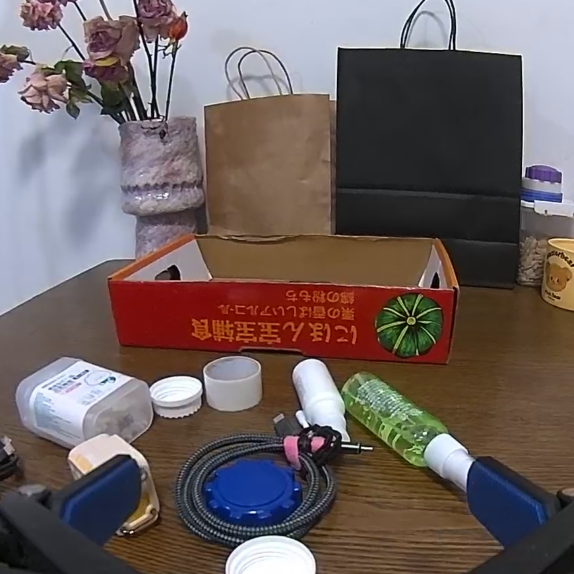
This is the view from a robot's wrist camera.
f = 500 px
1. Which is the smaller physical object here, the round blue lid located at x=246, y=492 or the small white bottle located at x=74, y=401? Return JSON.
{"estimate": "round blue lid"}
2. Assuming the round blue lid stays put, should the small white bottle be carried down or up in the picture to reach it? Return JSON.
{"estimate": "down"}
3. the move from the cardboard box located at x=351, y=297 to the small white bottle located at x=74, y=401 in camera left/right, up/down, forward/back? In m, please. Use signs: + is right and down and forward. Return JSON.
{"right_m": -0.192, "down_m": 0.077, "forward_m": -0.123}
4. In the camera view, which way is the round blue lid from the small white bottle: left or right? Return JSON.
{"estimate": "right"}
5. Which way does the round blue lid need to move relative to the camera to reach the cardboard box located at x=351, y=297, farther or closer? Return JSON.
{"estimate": "farther"}
